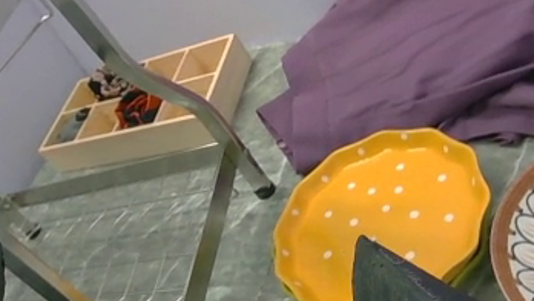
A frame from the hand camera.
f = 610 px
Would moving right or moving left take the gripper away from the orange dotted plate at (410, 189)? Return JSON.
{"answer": "left"}
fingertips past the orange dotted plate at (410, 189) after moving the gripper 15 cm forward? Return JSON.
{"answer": false}
